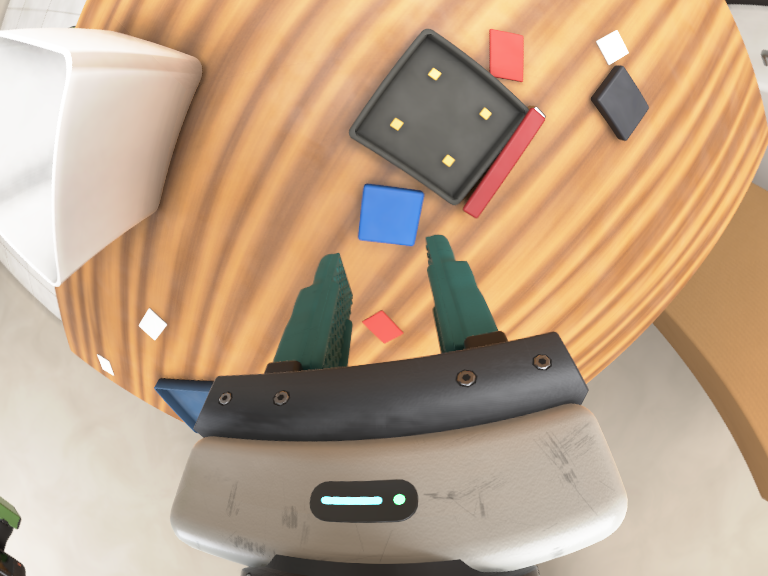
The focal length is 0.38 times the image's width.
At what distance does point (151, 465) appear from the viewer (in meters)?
1.191

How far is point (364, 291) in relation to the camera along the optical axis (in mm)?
290

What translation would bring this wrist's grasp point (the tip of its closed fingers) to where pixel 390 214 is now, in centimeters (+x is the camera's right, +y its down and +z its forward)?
(0.4, -5.0, 8.3)

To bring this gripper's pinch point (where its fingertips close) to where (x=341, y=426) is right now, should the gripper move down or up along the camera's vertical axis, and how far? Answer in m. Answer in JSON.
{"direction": "down", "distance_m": 0.039}

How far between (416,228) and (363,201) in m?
0.050

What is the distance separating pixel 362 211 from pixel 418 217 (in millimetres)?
47

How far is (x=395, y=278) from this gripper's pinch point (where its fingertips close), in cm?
13.0

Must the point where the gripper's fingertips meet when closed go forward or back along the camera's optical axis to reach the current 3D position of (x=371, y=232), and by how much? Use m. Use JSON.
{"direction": "forward", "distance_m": 0.092}

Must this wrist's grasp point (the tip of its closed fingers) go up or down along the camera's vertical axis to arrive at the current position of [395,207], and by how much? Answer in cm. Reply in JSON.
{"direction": "up", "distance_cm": 5.5}

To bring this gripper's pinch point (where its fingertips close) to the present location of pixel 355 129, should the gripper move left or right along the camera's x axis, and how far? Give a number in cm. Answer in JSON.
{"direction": "left", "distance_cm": 2.2}

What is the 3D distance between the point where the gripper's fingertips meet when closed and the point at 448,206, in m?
0.121

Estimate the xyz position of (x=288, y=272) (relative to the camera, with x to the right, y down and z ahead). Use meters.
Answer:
(-0.093, -0.015, 0.276)

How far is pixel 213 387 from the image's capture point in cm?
7.0

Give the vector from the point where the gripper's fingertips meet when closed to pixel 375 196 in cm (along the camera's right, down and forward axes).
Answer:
(-0.8, -6.2, 7.4)

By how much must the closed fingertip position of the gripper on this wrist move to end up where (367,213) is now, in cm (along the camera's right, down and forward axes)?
(-1.5, -5.0, 8.2)

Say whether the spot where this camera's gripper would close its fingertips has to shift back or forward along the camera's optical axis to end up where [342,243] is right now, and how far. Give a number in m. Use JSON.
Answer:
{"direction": "forward", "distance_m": 0.108}

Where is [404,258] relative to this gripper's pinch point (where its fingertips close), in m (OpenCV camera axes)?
(0.017, -0.017, 0.118)

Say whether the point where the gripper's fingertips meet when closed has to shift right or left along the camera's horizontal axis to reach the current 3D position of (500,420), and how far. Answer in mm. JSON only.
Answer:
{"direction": "right", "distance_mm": 22}

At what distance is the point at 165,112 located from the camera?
150 mm

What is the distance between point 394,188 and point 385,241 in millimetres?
47
